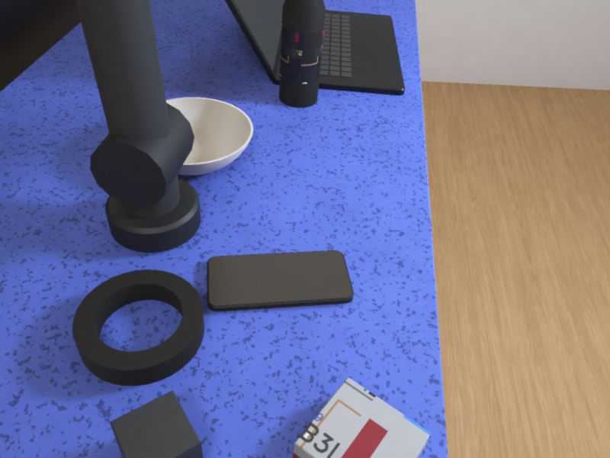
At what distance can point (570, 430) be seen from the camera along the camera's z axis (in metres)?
1.475

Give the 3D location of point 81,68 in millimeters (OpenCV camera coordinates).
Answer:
(-358, -257, 857)

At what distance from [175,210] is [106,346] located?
0.554 feet

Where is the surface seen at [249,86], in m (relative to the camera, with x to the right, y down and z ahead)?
(-0.088, -0.226, 0.850)

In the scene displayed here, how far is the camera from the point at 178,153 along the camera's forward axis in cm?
52.6

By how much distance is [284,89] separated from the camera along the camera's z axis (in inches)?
31.57

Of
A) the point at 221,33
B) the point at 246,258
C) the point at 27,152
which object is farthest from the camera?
the point at 221,33

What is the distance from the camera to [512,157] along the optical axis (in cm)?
246.2

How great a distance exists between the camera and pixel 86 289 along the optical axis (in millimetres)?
525

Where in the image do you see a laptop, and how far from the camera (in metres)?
(345,50), 0.943 metres

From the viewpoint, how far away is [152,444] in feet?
1.209

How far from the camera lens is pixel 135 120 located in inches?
18.92

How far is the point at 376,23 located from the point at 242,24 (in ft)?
1.176

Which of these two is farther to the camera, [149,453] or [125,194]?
[125,194]

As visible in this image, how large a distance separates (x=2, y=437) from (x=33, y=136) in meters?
0.430

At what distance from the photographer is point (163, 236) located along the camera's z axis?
552mm

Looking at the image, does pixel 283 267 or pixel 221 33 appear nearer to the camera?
pixel 283 267

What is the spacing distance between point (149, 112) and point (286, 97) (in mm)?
355

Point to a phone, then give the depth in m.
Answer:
[277,280], 0.540 m
